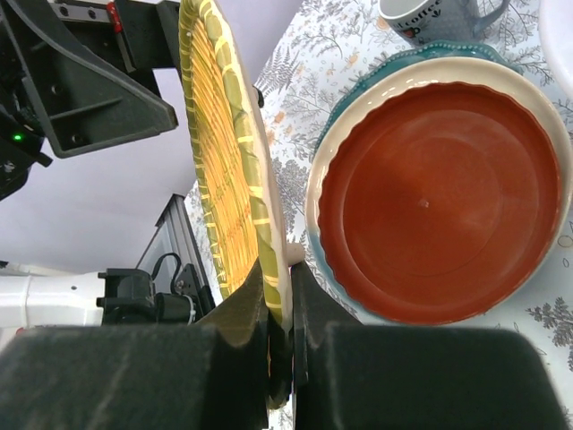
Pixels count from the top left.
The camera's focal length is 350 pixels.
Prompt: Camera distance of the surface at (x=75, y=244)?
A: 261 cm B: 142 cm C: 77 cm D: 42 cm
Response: C

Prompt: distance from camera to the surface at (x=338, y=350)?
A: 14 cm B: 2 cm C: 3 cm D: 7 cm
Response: C

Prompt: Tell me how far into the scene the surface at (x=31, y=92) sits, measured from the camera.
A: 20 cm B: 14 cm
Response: A

